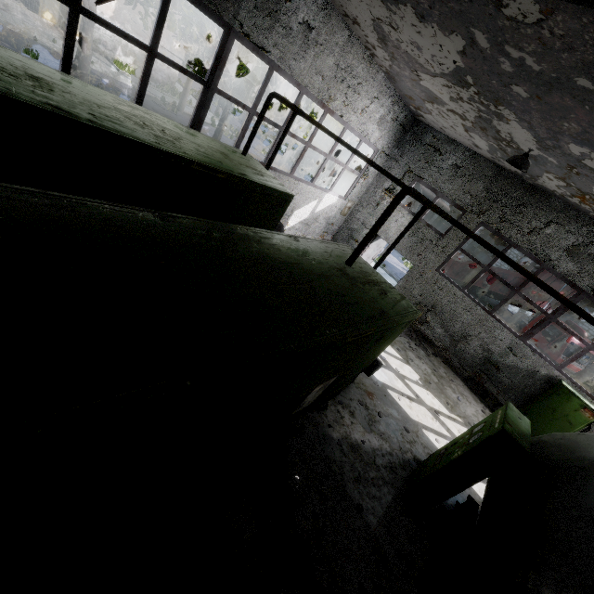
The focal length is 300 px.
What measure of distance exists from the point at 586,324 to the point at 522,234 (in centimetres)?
2471

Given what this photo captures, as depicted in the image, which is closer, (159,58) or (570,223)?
(159,58)

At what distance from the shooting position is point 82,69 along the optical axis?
32.4 feet

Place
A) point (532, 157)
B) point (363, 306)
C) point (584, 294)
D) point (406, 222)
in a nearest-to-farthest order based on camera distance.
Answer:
point (363, 306), point (532, 157), point (584, 294), point (406, 222)

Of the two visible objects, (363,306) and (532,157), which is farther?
(532,157)

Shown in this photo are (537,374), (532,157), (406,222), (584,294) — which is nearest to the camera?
(532,157)

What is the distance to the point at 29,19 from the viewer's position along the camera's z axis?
18.3 meters

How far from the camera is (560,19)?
139 inches

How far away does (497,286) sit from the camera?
1784 cm

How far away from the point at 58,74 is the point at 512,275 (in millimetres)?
20703

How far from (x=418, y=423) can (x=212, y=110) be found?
34.2m

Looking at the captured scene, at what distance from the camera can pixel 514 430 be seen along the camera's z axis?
507 cm

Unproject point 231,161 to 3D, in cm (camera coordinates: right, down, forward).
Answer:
(-138, -285, 627)

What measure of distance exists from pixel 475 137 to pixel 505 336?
718 centimetres

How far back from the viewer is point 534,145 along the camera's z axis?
24.1 feet

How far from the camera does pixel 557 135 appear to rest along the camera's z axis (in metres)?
6.16

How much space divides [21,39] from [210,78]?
53.6 ft

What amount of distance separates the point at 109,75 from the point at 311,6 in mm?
18440

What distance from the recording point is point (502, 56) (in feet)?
16.1

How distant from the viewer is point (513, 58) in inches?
188

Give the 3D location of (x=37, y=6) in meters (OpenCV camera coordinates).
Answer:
(-18.55, -20.80, 21.23)

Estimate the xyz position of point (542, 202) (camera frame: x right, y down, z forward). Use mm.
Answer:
(8556, -3283, 10352)

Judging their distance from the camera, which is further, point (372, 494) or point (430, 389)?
point (430, 389)
